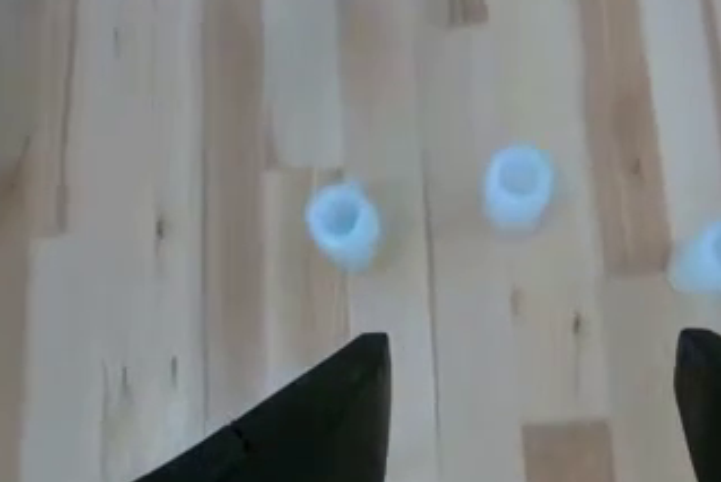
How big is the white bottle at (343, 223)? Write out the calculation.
Real size ≈ 4.5 cm
Edge pixels: (319, 190), (371, 262)
Apparent size = √((371 - 319)² + (262 - 190)²) = 89 px
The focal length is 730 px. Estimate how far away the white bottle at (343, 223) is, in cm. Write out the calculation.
Distance from the camera = focal length · real size / apparent size = 730 · 4.5 / 89 = 36.9 cm
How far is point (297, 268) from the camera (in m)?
0.401
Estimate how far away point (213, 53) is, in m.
0.428
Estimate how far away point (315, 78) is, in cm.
42.4
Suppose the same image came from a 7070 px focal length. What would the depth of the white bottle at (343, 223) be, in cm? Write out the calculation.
Distance from the camera = focal length · real size / apparent size = 7070 · 4.5 / 89 = 357.5 cm
